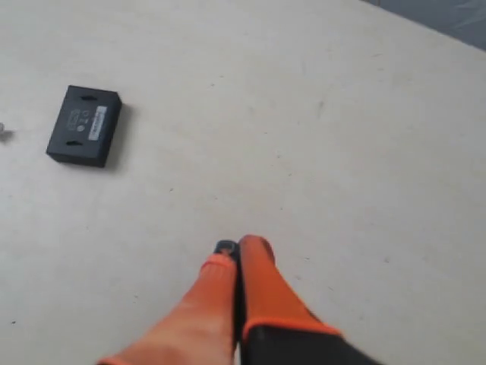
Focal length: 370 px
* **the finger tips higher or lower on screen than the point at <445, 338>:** higher
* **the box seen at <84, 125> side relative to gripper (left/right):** left
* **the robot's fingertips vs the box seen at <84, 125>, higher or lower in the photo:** lower
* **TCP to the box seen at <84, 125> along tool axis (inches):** 11.3
